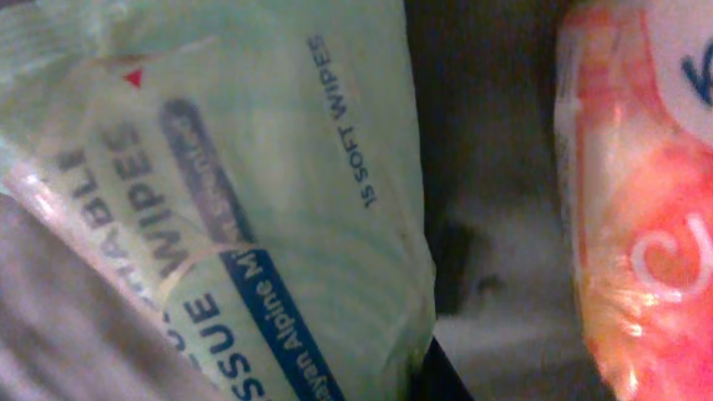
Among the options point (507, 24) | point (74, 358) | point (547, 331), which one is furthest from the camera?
point (74, 358)

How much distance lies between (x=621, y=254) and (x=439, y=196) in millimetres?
39

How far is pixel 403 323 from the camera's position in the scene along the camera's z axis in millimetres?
74

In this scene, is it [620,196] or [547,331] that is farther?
[547,331]

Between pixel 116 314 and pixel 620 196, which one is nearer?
pixel 620 196

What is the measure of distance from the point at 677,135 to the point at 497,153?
35mm

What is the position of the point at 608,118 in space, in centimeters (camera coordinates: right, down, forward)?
(3.7, -1.2, 5.9)

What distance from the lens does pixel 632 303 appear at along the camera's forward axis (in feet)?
0.214

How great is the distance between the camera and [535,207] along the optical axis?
91 millimetres

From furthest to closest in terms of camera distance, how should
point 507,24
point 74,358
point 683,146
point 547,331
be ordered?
1. point 74,358
2. point 547,331
3. point 507,24
4. point 683,146

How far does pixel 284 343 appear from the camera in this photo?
0.061 m

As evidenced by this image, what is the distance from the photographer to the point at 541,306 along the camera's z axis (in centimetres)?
9.9

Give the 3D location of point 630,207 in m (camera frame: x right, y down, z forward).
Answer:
(0.042, 0.001, 0.061)

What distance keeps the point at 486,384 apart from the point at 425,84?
3.20 inches

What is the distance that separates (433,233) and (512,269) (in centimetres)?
2.1

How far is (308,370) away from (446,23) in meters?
0.069

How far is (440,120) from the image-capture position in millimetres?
87

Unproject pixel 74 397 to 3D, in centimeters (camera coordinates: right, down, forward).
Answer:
(-9.1, 6.4, 13.1)

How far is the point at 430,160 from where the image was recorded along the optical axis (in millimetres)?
90

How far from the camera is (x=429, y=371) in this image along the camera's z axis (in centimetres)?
7.1

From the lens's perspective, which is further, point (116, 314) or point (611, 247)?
point (116, 314)

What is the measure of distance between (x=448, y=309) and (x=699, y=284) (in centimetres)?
5.3

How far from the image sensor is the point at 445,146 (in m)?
0.089
